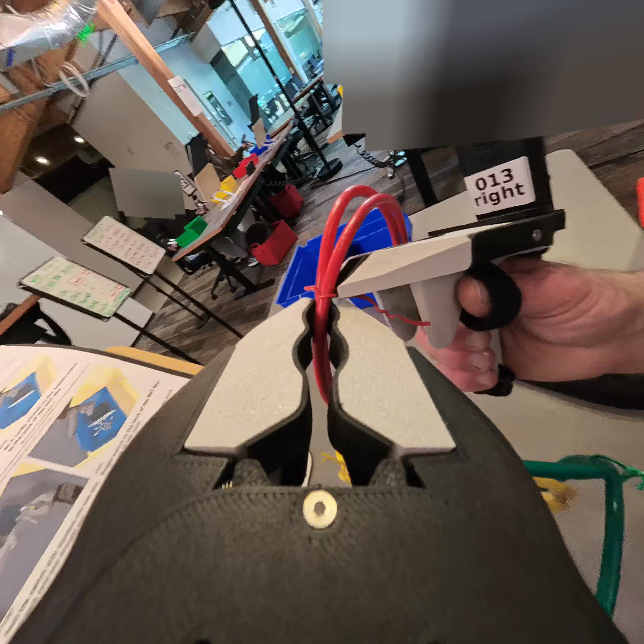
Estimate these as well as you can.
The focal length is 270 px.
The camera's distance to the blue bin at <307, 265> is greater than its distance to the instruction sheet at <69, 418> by 403mm.
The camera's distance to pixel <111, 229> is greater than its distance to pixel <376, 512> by 1395mm.
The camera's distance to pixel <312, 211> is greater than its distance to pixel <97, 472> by 2917mm.
